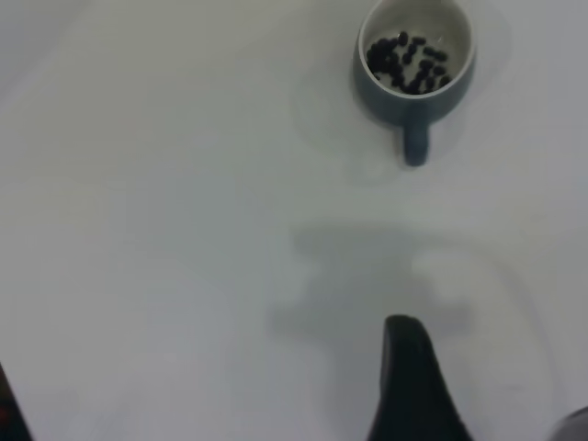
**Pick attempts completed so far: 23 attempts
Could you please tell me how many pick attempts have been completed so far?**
So far, 23 attempts have been completed.

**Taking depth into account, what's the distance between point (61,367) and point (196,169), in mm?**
209 mm.

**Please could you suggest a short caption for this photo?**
Cup of dark pieces on a pale surface

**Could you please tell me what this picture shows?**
It shows a grey-blue cup holding small dark pieces on a pale, smooth surface, with dark gripper parts at the edge of the view.

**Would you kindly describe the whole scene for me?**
A pale, slightly glossy surface fills most of the view, with soft shadows falling across it. Near the top is a handled cup with a light interior and some small dark pieces inside. Dark shapes, including what looks like part of a gripper, reach in from the bottom edge.

